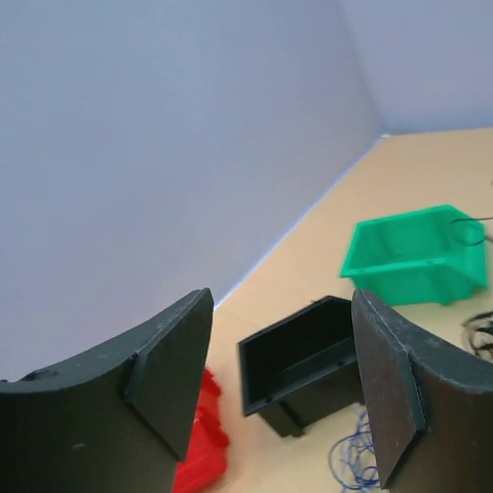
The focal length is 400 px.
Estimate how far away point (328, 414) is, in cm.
47.6
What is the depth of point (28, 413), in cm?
4.9
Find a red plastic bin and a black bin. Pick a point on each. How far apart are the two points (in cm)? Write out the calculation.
Red plastic bin: at (205, 464), depth ≈ 45.5 cm
Black bin: at (299, 364), depth ≈ 55.6 cm
Difference across the image ≈ 13.8 cm
Depth difference = 55.6 - 45.5 = 10.1 cm
Distance = √(difference across the image² + depth difference²) = √(13.8² + 10.1²) = 17.1 cm
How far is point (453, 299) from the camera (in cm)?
51.7
